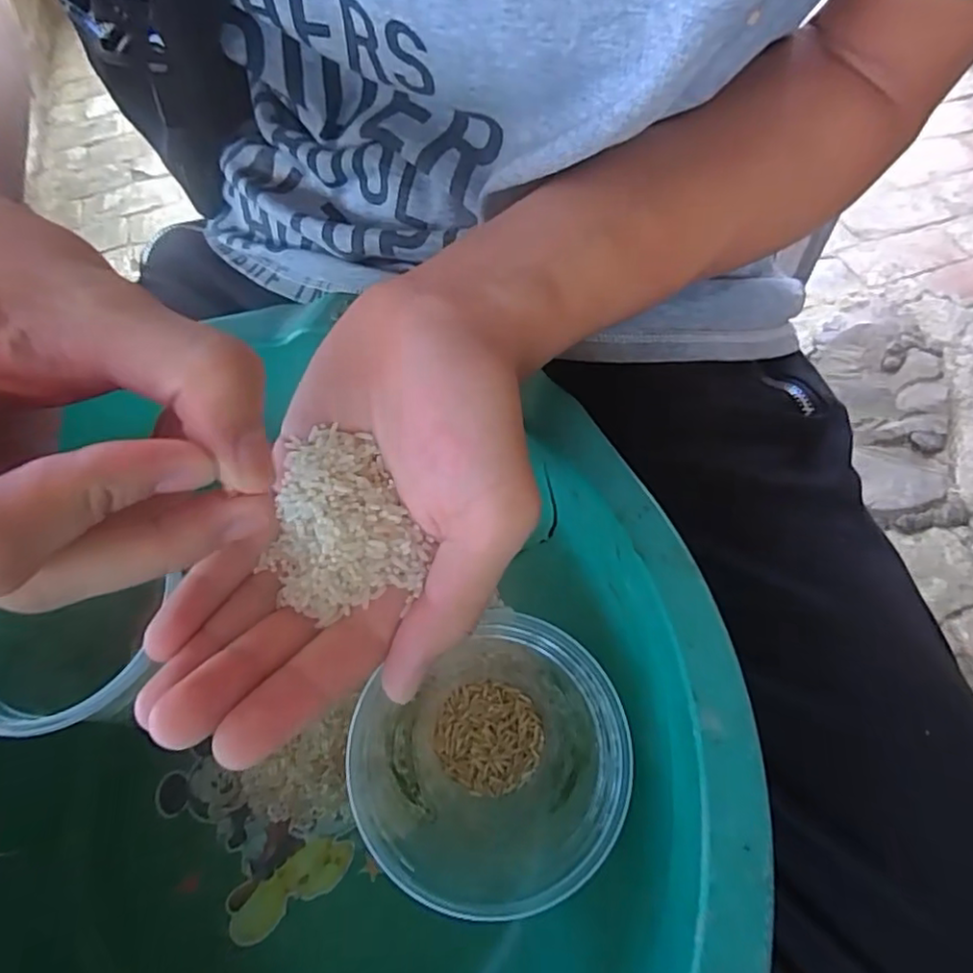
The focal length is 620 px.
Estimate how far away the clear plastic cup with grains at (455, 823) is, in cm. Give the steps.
Endpoints: (488, 608), (488, 922)
Physical size ≈ 13.2 cm
Size in the image = 922 - 608 = 314 px
Depth = focal length · physical size / size in the image = 620 · 13.2 / 314 = 26.1 cm
